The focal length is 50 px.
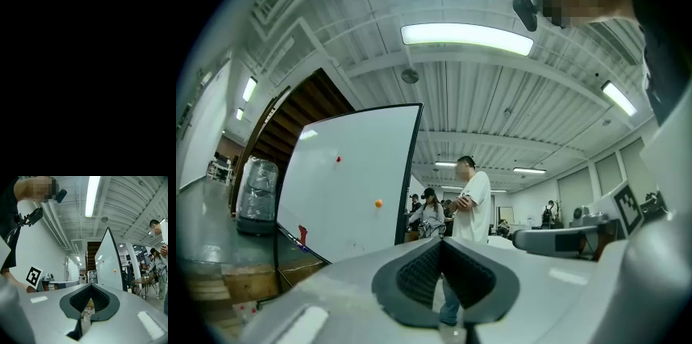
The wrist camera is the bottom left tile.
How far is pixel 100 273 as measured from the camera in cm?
105.6

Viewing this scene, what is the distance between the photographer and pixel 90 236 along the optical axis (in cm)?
221.1

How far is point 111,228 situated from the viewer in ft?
5.718

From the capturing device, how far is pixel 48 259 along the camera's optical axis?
1.713 meters

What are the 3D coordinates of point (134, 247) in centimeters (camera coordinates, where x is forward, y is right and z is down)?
(270.8, 411.2, -101.9)

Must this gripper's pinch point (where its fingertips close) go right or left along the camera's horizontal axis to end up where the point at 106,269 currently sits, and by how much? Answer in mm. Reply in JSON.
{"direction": "right", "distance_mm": 341}

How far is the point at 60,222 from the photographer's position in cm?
147.7

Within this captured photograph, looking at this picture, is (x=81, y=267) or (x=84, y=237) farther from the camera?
(x=81, y=267)

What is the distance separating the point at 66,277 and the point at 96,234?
3072mm

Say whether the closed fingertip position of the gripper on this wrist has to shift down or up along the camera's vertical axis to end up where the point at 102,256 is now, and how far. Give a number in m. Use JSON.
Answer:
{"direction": "up", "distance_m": 0.111}

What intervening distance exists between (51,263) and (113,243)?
2.170 m

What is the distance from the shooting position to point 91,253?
122.85 inches

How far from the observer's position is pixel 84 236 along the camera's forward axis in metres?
2.301

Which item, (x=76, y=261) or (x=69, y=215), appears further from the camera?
(x=76, y=261)

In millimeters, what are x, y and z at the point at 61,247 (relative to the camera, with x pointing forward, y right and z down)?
(2599, -1257, -681)

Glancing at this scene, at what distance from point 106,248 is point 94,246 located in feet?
7.226

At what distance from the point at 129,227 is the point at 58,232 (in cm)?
310.6

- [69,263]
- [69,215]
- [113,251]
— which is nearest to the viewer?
[113,251]

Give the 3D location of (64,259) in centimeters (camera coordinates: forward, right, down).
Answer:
(307.8, -121.2, -5.0)

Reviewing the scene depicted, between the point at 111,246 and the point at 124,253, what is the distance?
389.8 cm

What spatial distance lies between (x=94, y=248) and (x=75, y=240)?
4.016ft

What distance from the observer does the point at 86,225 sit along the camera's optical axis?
1716mm

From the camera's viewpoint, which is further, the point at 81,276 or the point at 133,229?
the point at 81,276

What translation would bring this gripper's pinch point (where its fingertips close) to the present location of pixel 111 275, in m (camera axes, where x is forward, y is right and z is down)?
(0.435, 0.332, 0.138)

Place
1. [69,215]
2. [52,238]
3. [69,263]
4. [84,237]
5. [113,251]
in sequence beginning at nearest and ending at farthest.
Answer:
[113,251] → [69,215] → [52,238] → [84,237] → [69,263]

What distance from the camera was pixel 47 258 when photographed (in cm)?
165.8

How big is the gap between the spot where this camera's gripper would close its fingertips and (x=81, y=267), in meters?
3.909
